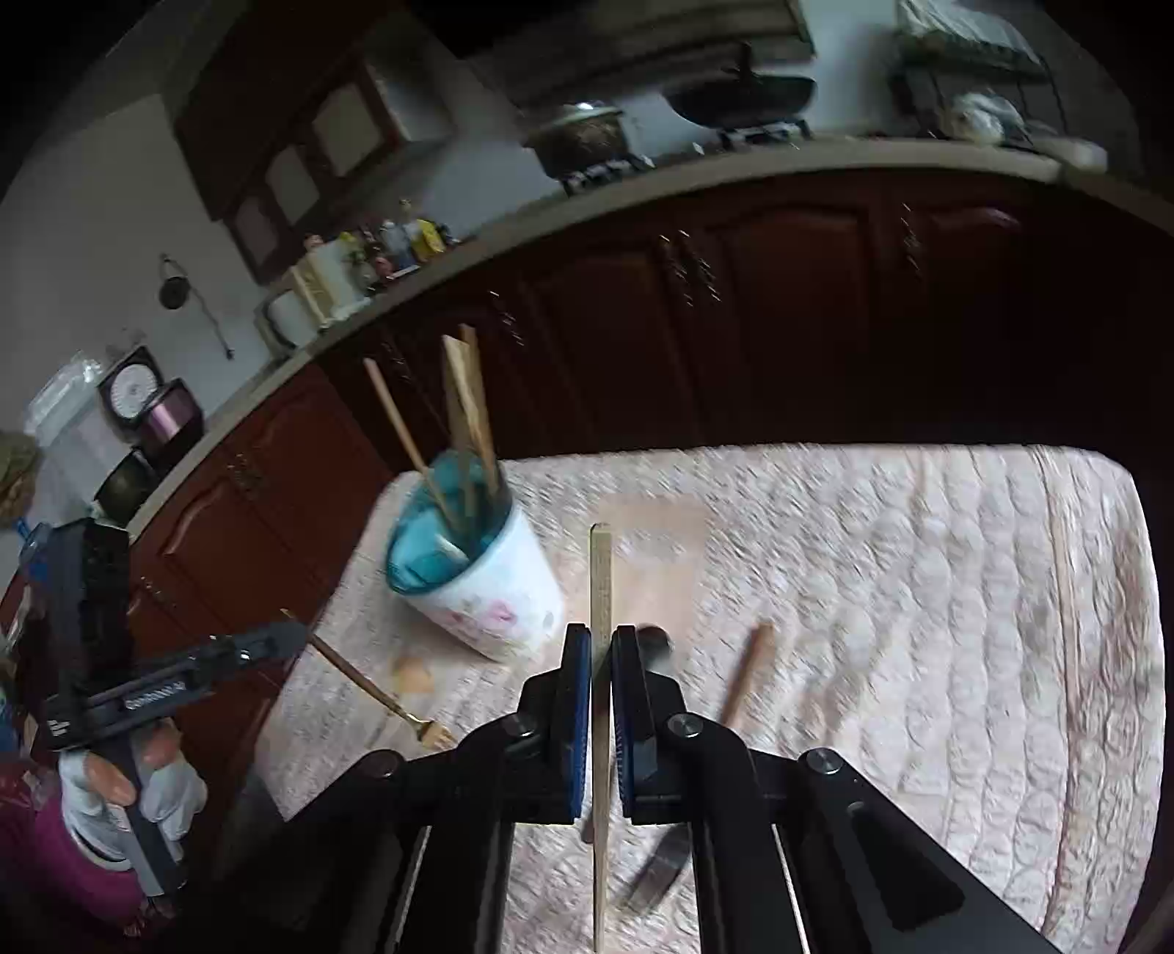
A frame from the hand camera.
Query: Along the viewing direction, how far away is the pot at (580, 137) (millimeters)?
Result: 719 millimeters.
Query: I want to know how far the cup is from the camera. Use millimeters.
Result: It's about 298 millimeters away.
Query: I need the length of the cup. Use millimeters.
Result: I make the cup about 167 millimeters.
